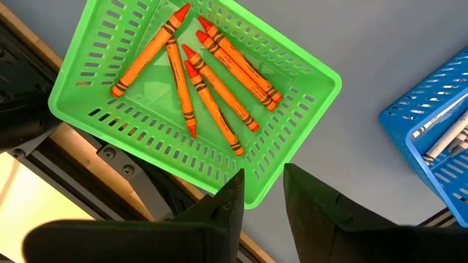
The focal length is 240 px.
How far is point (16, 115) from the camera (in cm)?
15.0
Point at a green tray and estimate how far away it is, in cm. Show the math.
Pixel: (322, 81)
Edge pixels: (77, 25), (305, 138)
Size in the image = sqrt((305 - 77)^2 + (138 - 25)^2) = 254 px
True size: about 15.3 cm
Distance = focal length * true size / size in the image = 240 * 15.3 / 254 = 14.5 cm
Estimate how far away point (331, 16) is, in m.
0.193
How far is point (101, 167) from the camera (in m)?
0.224
